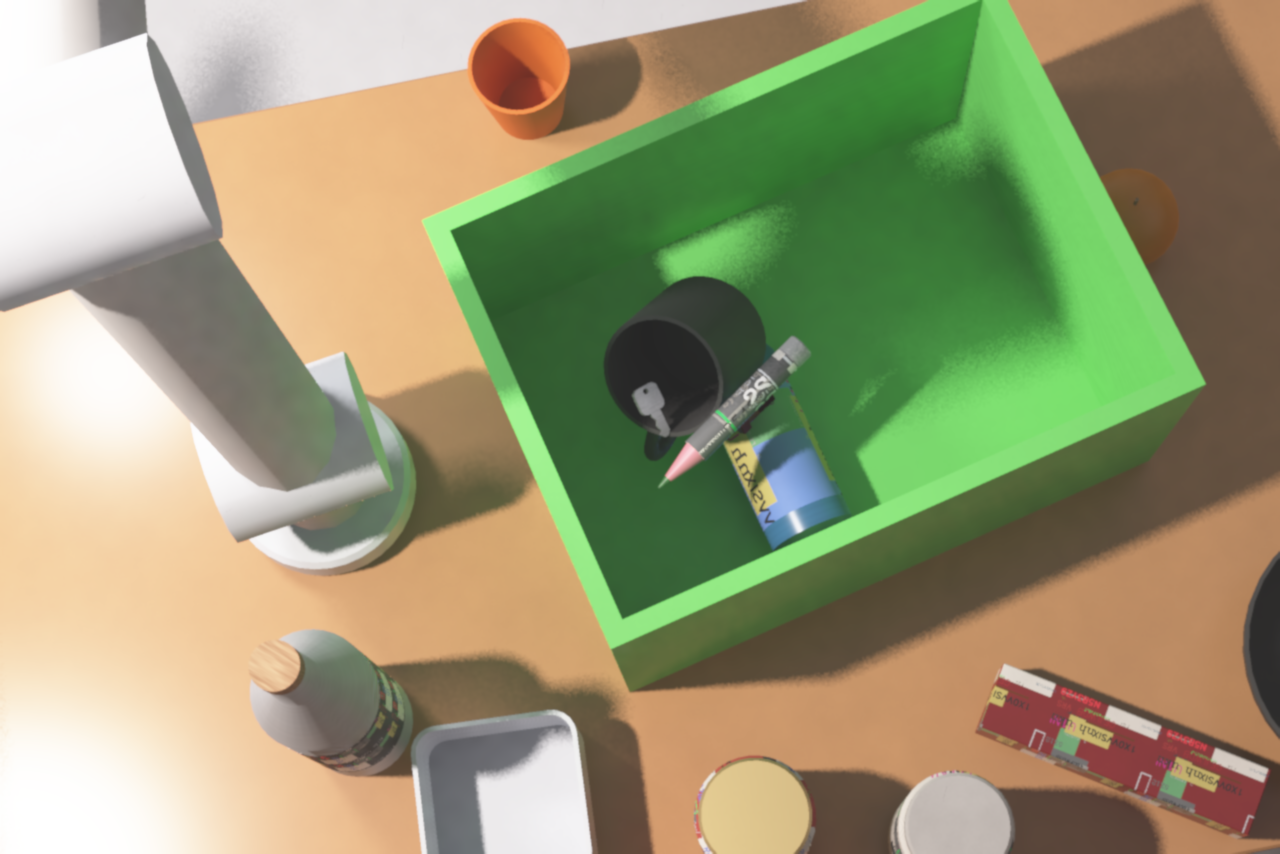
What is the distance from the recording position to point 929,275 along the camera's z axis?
172.1 cm

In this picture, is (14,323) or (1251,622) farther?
(14,323)

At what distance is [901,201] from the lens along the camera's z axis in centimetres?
173.4

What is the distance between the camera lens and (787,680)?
1662mm

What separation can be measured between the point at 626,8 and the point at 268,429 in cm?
116.1

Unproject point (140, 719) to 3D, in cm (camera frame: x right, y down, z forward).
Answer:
(-35.0, 20.5, 167.8)

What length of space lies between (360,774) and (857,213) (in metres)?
0.534

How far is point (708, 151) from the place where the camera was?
1.586 metres

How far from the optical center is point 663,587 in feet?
5.506

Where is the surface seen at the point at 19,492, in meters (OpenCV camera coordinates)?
(-0.446, 0.047, 1.719)

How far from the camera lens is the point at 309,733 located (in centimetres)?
146.3

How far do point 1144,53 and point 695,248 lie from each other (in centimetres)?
36.0

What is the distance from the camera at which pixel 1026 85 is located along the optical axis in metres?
1.524

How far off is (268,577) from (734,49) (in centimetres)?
51.5

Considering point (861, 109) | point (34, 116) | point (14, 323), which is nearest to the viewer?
point (34, 116)

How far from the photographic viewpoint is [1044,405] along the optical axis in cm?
169.5

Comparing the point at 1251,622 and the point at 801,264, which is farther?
the point at 801,264
